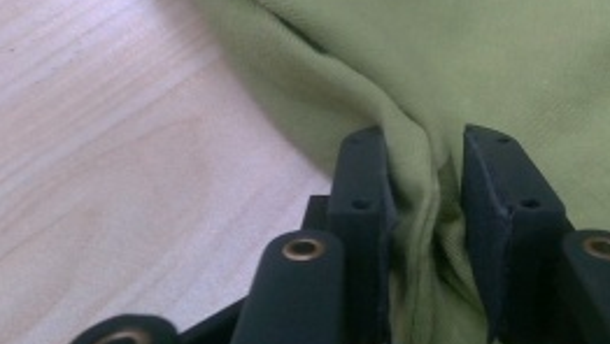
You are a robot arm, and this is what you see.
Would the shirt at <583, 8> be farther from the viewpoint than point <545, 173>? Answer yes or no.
Yes

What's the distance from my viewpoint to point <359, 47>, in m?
Approximately 0.10 m

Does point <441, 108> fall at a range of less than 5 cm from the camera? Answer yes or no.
No

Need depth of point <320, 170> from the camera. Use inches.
Approximately 4 in

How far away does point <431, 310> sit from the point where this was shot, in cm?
Approximately 9 cm

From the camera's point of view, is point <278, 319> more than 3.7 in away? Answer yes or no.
No

